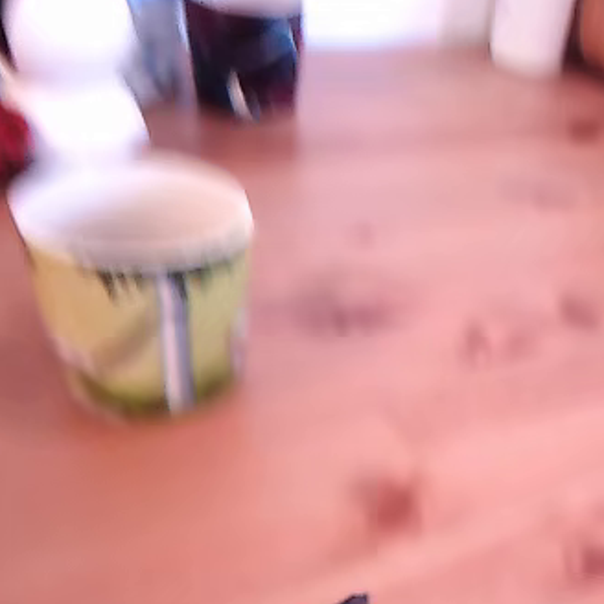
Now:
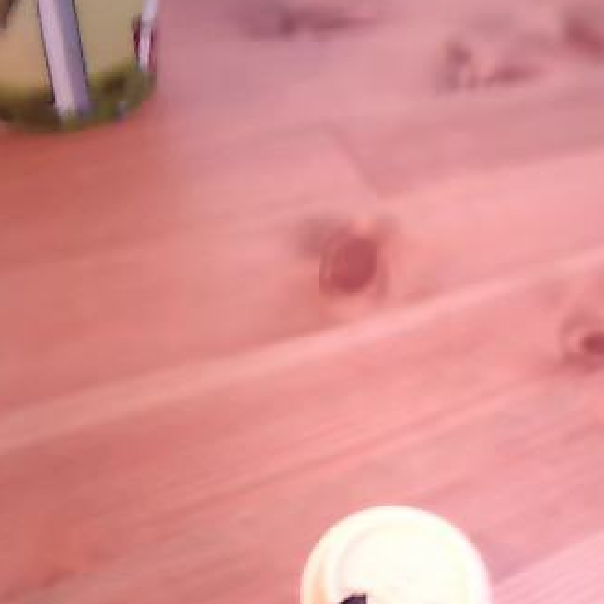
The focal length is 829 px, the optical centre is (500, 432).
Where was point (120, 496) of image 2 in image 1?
out of view
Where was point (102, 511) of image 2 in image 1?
out of view
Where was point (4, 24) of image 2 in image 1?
[139, 350]
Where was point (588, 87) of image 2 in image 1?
[580, 353]
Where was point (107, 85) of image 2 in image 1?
[209, 384]
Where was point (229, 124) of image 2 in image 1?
[298, 404]
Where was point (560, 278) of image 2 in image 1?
[562, 510]
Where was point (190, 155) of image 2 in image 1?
[268, 431]
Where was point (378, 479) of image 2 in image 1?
out of view
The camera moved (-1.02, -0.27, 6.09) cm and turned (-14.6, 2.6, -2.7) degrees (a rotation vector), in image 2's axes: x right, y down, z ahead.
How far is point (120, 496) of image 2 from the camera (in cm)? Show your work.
Match in image 1: out of view, so can't triangulate
Depth by eye ≈ 20.3 cm
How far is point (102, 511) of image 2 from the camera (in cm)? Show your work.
Match in image 1: out of view, so can't triangulate
Depth by eye ≈ 20.0 cm
